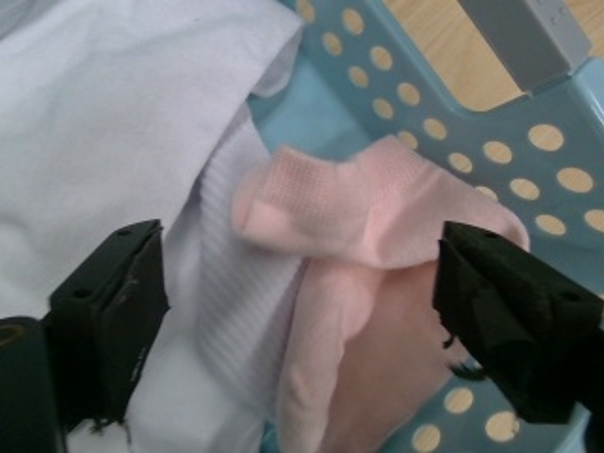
* **the pink sock at (355, 218) camera depth:** 134 millimetres.
* **greater camera distance (pixel (272, 67), pixel (514, 63)):** Pixel (272, 67).
* **pixel (542, 242) z distance from camera:** 144 millimetres.
* **straight-line distance pixel (576, 240) to the pink sock at (355, 218):** 68 millimetres.
* **camera depth of pixel (576, 240):** 135 millimetres.
